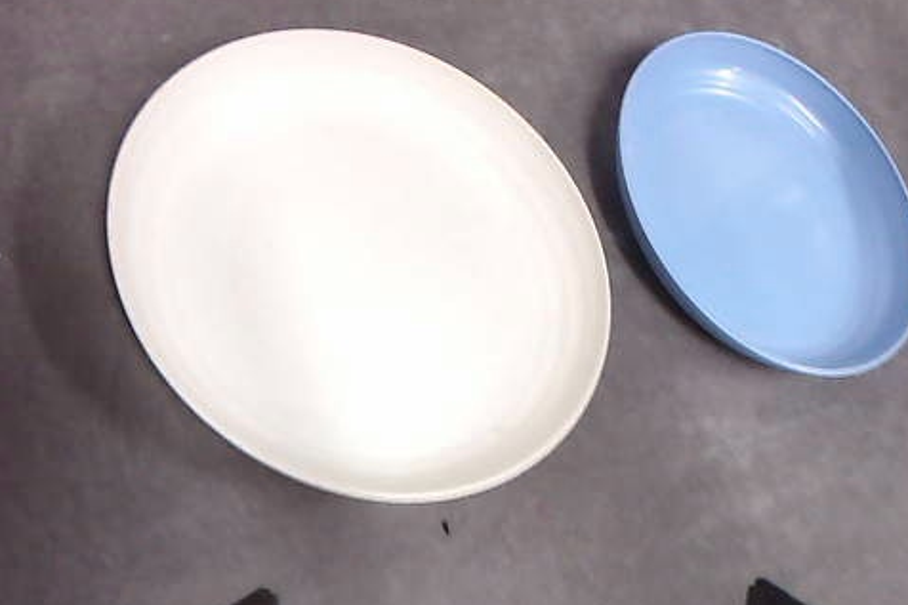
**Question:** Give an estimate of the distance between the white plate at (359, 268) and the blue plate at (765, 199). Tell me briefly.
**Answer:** Roughly 24 centimeters in a straight line.

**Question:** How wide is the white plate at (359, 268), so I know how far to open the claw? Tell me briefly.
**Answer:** 20 centimeters or so.

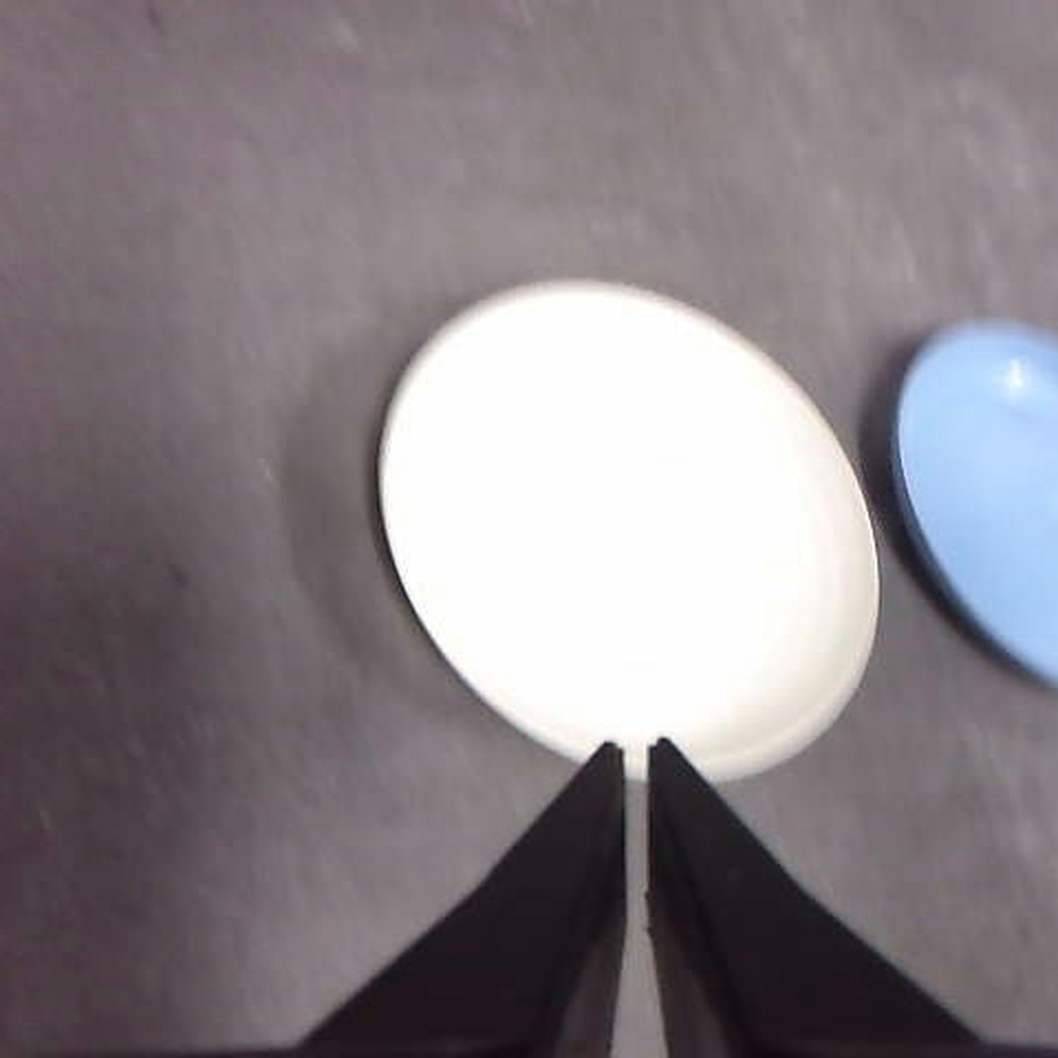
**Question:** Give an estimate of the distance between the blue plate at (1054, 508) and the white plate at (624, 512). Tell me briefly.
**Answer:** Roughly 24 centimeters in a straight line.

